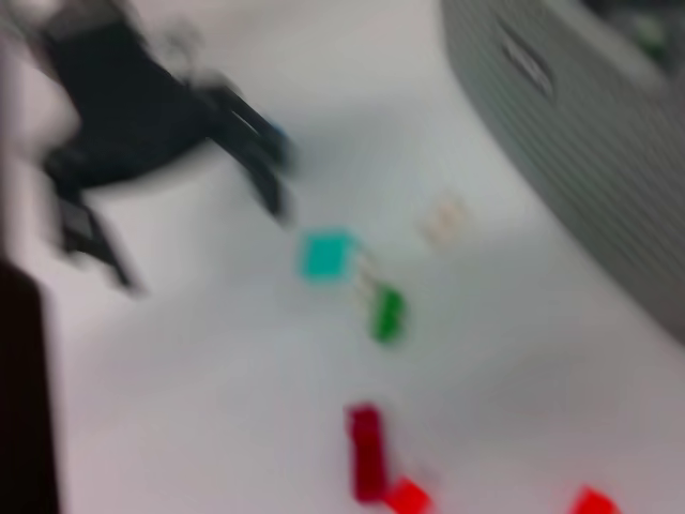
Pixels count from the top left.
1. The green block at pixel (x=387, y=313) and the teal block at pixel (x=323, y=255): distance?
Somewhere around 6 centimetres.
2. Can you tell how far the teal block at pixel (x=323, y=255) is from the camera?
The teal block at pixel (x=323, y=255) sits about 40 centimetres away.
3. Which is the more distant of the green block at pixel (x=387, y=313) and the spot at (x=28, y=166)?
Farther: the spot at (x=28, y=166)
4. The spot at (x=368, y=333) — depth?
That's 36 centimetres.
